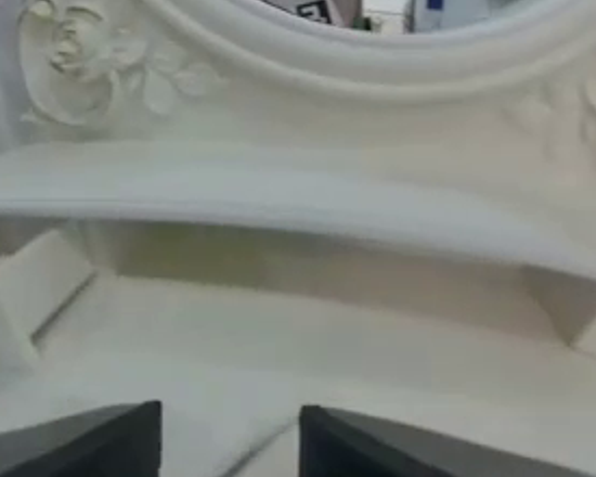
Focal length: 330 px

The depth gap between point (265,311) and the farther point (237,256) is 5.2 cm.
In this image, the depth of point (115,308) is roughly 21.8 cm.
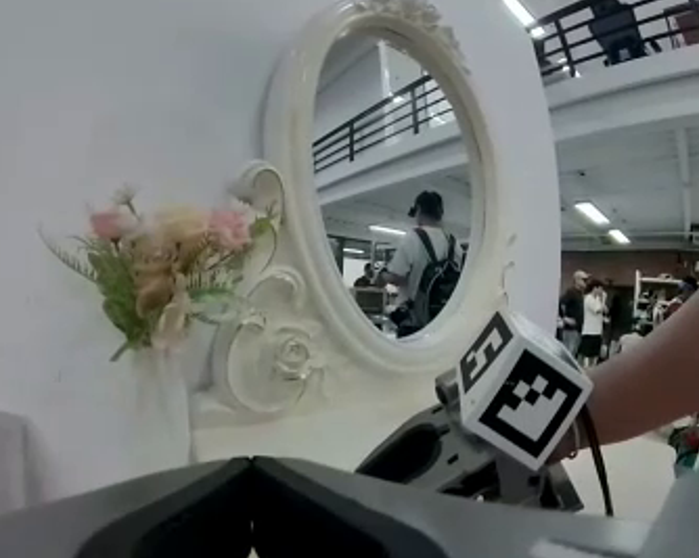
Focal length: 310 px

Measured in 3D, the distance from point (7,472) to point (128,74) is 48.8 cm.
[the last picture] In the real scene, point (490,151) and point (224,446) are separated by 74.7 cm, point to point.
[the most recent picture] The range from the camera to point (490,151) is 68.3 cm.
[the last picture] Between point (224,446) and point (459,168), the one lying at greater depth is point (459,168).
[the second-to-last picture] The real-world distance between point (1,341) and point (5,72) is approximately 32.5 cm.
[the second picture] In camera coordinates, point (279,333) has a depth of 37.7 cm.
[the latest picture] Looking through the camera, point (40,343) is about 22.8 cm away.
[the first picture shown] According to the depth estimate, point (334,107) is 24.8 cm from the camera.
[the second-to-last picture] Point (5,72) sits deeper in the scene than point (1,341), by 11.8 cm.
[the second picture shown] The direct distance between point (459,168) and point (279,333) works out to 54.9 cm.
